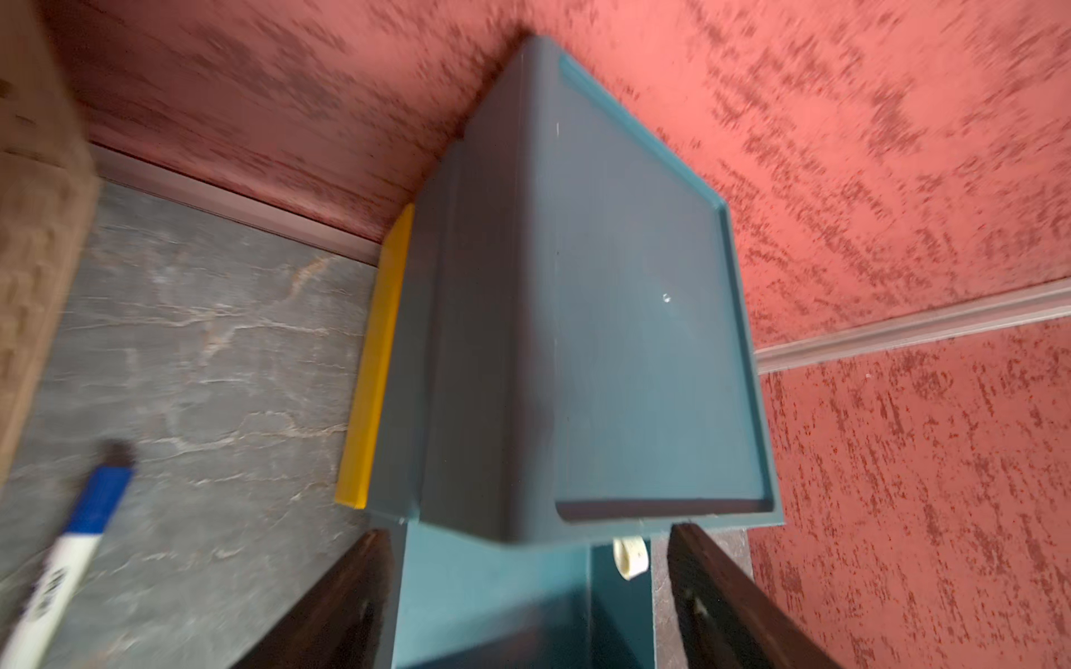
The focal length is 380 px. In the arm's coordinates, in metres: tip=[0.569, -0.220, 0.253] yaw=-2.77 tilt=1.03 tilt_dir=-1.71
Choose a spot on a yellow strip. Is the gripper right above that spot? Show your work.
Yellow strip: at (377, 358)
Going straight down, the gripper lands at: (493, 538)
Gap right in the image ≈ 0.005 m (as if seen from straight overhead; perspective puts the point's pixel left of the landing spot)
Gap up in the image ≈ 0.090 m
Image right, in the arm's axes = (cos(yaw), sin(yaw)) = (cos(-2.77), sin(-2.77)) = (-0.932, -0.363)
Image up, in the arm's axes = (-sin(yaw), cos(yaw)) = (0.363, -0.932)
Move = gap right × image right + gap up × image up = 0.005 × (-0.932, -0.363) + 0.090 × (0.363, -0.932) = (0.028, -0.086) m
Goal = tip + move = (0.569, -0.220) + (0.028, -0.086) = (0.597, -0.306) m
Distance to move = √(0.028² + (-0.086)²) = 0.090 m
Lined up (within 0.02 m)? 0.090 ≥ 0.02, so no
